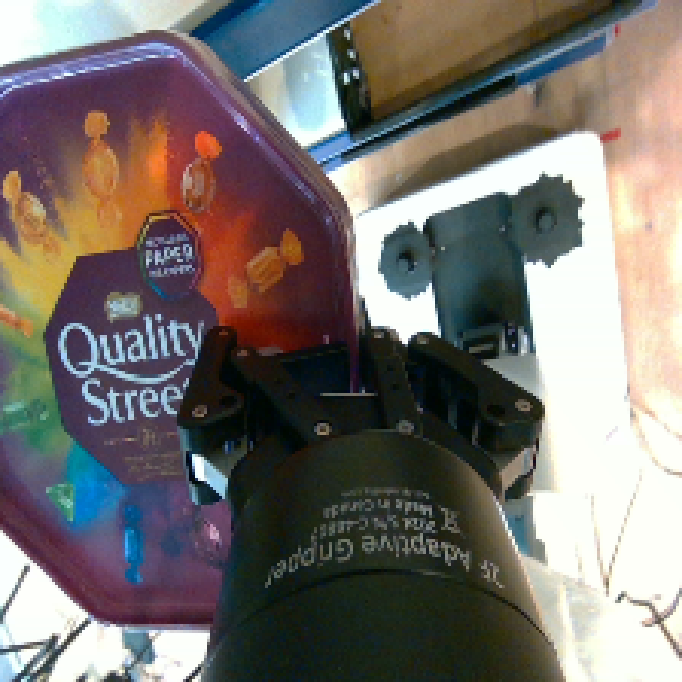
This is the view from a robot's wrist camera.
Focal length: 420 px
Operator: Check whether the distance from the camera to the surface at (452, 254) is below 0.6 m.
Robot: No.
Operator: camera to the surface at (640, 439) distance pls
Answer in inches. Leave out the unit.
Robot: 37.9
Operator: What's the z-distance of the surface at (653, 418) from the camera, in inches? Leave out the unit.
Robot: 37.4
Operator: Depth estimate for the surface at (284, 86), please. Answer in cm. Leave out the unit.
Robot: 69.8
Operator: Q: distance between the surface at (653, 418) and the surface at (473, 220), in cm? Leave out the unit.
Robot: 55.8
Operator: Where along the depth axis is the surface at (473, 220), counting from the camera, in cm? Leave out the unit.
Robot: 86.1
